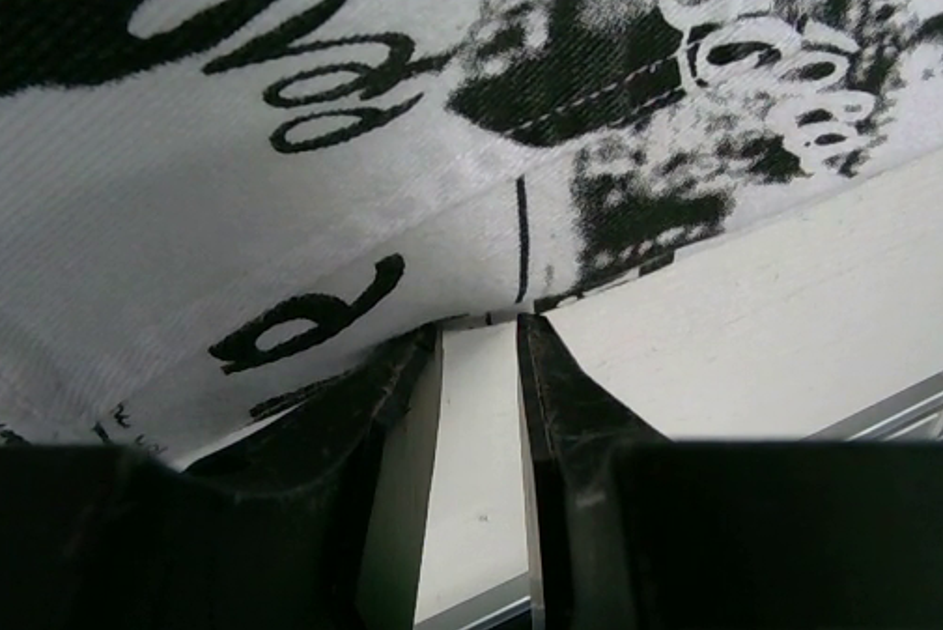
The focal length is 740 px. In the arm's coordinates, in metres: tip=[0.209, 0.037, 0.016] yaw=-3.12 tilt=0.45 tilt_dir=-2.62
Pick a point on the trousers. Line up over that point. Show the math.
Trousers: at (387, 73)
Going straight down, the gripper lands at: (471, 321)
Offset right in the picture ≈ -0.013 m
Offset up in the picture ≈ 0.060 m
Picture right, in the arm's axes = (cos(yaw), sin(yaw)) = (cos(-3.12), sin(-3.12)) = (-1.000, -0.022)
Picture up, in the arm's axes = (-sin(yaw), cos(yaw)) = (0.022, -1.000)
Move = offset right · picture right + offset up · picture up = -0.013 · (-1.000, -0.022) + 0.060 · (0.022, -1.000) = (0.014, -0.060) m
New position = tip + move = (0.209, 0.037) + (0.014, -0.060) = (0.223, -0.023) m
Distance to move = √(0.014² + (-0.060)²) = 0.062 m
Already lined up (within 0.02 m)? 0.062 ≥ 0.02, so no
